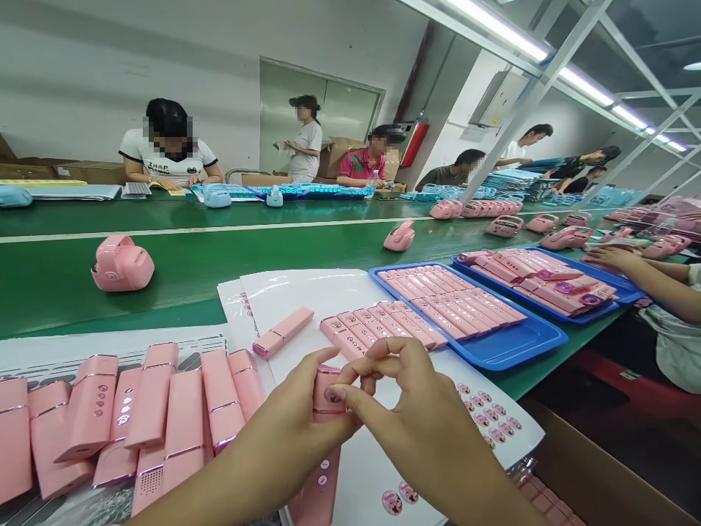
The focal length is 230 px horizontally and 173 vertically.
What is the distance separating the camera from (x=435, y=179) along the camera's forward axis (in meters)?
2.518

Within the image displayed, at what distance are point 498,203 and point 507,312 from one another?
4.677 feet

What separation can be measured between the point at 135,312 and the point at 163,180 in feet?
3.820

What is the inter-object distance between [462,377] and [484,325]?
0.515ft

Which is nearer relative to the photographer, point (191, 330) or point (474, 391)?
point (191, 330)

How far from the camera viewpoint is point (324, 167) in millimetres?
3182

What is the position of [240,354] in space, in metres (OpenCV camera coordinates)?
(-0.148, 0.164, 0.281)

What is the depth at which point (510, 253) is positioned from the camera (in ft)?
2.435

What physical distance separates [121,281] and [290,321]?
0.310 meters

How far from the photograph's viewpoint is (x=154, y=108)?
850mm

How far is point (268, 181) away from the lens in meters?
1.952

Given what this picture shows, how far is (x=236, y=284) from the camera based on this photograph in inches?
17.03

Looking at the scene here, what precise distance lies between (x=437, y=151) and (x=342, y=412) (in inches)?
161.06

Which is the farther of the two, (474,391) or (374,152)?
(374,152)

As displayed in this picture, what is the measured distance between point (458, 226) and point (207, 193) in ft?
4.419

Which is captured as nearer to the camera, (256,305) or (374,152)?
(256,305)

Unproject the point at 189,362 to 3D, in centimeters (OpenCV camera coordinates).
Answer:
(-21.5, 17.8, 26.6)

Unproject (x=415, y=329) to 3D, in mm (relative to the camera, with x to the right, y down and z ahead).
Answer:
(105, 149, 407)

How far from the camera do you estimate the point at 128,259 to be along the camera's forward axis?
33.8cm

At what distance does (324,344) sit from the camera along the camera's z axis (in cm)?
35.4

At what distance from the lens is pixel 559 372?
3.381 ft
